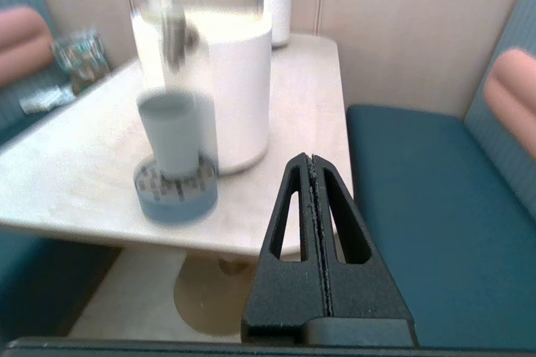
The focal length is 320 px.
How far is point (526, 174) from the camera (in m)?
1.01
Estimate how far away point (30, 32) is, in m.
1.33
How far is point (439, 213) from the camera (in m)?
0.91
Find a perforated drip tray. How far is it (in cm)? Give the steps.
Position in the image: (177, 199)
Opposite edges: (136, 190), (216, 189)
Span in pixels = √((216 - 136)² + (190 - 189)²) = 80 px
Actual span ≈ 11.2 cm
Depth = focal length · actual span / span in pixels = 320 · 11.2 / 80 = 44.8 cm
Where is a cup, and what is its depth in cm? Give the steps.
Position in the image: (167, 107)
Opposite edges: (165, 90), (174, 177)
Span in pixels = √((174 - 165)² + (177 - 90)²) = 87 px
Actual span ≈ 12.5 cm
Depth = focal length · actual span / span in pixels = 320 · 12.5 / 87 = 46.0 cm
